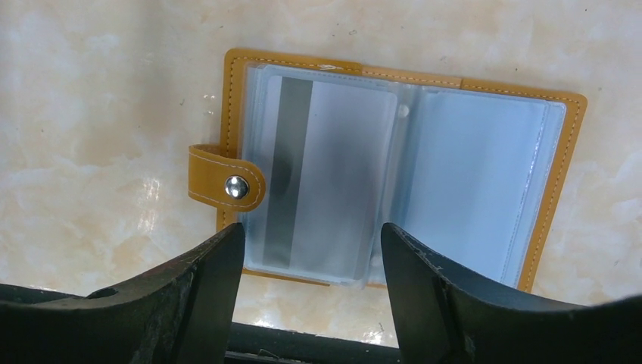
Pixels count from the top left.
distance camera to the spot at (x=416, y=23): 5.4 in
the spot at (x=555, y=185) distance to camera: 6.1 in
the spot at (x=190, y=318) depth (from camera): 3.4 in
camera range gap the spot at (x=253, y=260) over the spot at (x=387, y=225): 0.8 in
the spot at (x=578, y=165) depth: 6.0 in
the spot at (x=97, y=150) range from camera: 6.0 in
